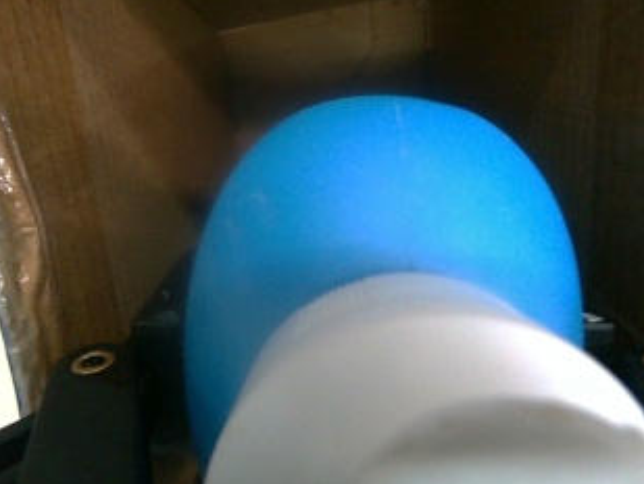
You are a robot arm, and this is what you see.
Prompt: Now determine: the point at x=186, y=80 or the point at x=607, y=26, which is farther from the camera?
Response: point at x=186, y=80

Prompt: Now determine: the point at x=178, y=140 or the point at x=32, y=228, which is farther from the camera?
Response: point at x=178, y=140

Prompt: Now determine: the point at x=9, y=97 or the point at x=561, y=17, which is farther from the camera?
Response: point at x=561, y=17

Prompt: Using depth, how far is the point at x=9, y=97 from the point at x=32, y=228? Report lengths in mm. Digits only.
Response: 18

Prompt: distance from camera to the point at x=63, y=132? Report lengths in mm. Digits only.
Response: 73

